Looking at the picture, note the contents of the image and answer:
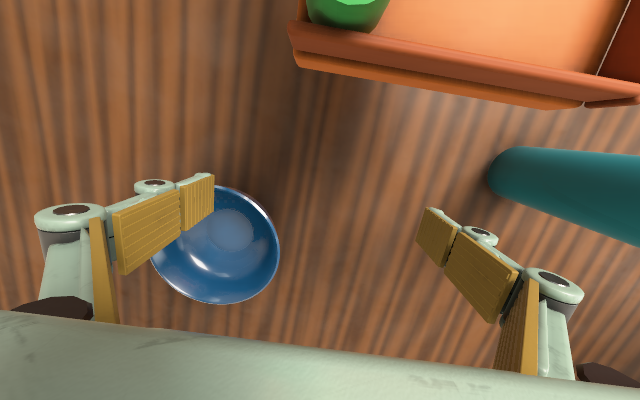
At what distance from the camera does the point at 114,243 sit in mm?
116

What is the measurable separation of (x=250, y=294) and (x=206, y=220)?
0.316 feet

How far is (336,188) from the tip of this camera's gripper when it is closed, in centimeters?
6.8

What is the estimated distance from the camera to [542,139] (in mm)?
245

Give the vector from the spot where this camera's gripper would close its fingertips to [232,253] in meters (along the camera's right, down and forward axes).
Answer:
(-0.103, 0.056, 0.077)

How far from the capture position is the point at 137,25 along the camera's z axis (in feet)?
0.714

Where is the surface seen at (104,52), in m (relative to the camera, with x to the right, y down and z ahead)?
(-0.206, -0.141, 0.224)

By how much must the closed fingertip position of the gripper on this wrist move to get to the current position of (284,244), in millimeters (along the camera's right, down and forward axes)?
(-42, 46, 82)

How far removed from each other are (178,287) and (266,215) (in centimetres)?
12.5

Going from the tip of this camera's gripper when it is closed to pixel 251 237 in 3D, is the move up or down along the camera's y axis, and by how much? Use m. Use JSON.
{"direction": "down", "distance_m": 0.036}

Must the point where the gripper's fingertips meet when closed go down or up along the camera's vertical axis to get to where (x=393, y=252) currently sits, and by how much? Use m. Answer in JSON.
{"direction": "down", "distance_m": 0.056}

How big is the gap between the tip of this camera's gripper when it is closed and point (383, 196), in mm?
97

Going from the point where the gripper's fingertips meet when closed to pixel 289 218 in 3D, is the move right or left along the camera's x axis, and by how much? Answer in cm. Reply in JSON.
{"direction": "left", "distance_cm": 3.5}

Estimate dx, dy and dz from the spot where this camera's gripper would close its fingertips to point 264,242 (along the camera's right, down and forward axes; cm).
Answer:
(-6.2, 4.1, 6.5)

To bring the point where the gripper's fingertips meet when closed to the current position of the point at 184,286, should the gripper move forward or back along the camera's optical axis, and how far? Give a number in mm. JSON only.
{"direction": "forward", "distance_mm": 46}

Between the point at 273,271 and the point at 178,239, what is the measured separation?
0.376ft

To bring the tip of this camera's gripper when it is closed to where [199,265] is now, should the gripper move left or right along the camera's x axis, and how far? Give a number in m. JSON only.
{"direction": "left", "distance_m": 0.137}

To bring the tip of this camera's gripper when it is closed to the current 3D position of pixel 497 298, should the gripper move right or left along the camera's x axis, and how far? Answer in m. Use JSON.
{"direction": "right", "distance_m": 0.089}

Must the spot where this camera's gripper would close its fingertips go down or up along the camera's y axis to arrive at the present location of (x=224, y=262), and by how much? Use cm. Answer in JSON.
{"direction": "down", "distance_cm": 6.6}

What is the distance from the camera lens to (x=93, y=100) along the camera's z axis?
9.31 inches
